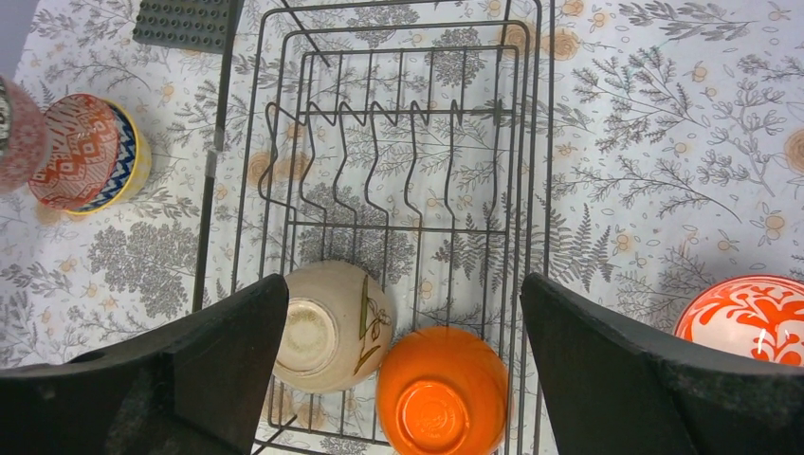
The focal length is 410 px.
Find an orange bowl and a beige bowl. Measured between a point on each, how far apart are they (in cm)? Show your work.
Orange bowl: pixel (442, 383), depth ~ 29.8 cm
Beige bowl: pixel (338, 326), depth ~ 31.2 cm
Difference across the image ~ 8.6 cm
Depth difference = 31.2 - 29.8 = 1.4 cm
Straight-line distance = sqrt(difference across the image**2 + depth difference**2) = sqrt(8.6**2 + 1.4**2) = 8.7 cm
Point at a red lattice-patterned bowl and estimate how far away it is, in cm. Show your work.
Pixel: (65, 184)
Edge pixels: (63, 208), (90, 95)
Size in pixels = sqrt((90 - 63)**2 + (208 - 95)**2) = 116 px
Physical size ~ 11.6 cm
Depth = focal length * physical size / size in pixels = 410 * 11.6 / 116 = 41.0 cm
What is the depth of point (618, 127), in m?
0.365
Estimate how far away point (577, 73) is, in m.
0.377
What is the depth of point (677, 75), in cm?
35.9
